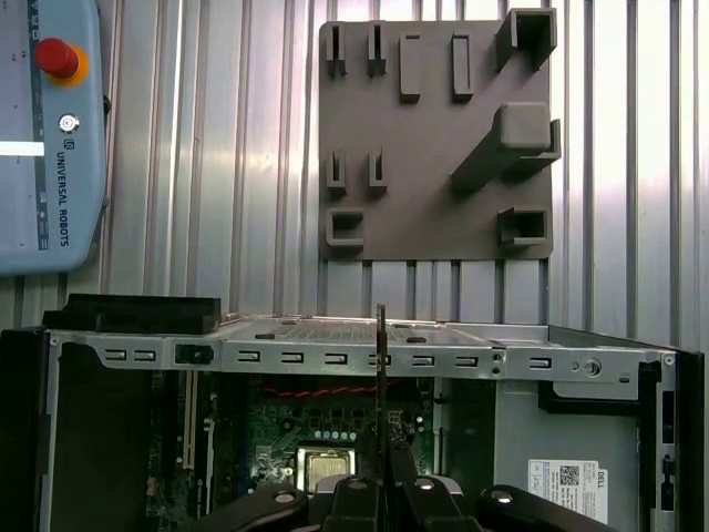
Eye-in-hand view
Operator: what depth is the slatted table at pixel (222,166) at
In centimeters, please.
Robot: The camera is 39.7cm from the slatted table at pixel (222,166).
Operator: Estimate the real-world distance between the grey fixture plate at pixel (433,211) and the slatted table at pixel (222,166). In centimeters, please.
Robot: They're about 19.5cm apart.
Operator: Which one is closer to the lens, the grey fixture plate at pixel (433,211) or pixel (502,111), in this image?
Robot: Pixel (502,111), I think.
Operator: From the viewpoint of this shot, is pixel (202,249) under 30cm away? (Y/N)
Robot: N
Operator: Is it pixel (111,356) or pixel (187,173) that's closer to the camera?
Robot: That's pixel (111,356).
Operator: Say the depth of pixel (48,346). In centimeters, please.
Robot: 22.6cm, roughly.
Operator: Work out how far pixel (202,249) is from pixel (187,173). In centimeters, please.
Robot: Best guess: 7.1cm.
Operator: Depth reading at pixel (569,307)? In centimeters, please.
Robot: It's 38.8cm away.
